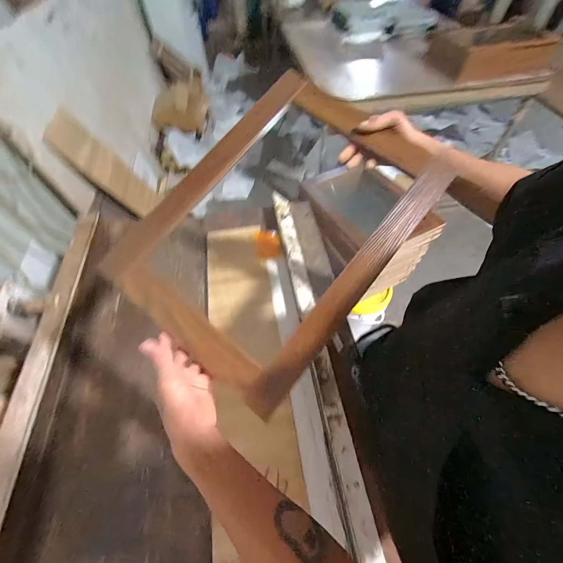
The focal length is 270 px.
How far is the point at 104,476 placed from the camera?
22.46 inches

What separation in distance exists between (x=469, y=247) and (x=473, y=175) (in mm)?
1172

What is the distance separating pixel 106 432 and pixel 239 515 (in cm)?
53.3

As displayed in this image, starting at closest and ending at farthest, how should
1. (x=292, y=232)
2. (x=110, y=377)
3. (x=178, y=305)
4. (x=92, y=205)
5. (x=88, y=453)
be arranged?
(x=178, y=305)
(x=88, y=453)
(x=110, y=377)
(x=292, y=232)
(x=92, y=205)

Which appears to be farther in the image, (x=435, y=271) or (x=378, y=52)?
(x=378, y=52)

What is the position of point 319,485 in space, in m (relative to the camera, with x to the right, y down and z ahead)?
(0.075, 0.399, 0.537)

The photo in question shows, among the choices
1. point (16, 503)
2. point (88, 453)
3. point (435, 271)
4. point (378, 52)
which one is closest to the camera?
point (16, 503)

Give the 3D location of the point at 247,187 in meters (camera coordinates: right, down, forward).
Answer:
(-0.261, -0.727, 2.129)

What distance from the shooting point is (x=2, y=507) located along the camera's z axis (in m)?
0.495

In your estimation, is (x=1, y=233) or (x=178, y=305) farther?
(x=1, y=233)

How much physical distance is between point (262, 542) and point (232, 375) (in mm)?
175

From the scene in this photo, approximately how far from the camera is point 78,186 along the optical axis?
1.255m

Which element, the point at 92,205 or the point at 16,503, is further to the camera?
the point at 92,205

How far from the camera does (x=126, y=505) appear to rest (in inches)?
21.88

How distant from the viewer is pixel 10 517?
49.6 cm

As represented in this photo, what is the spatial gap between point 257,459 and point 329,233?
724 millimetres

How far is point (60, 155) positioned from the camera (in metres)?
1.159

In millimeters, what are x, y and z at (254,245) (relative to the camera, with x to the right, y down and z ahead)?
(-86, -115, 881)

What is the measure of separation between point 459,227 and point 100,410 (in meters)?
1.581

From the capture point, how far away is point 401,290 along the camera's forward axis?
1480 millimetres

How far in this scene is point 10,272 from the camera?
38.32 inches

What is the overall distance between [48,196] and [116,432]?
3.438ft

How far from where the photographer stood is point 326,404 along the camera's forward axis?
0.606m
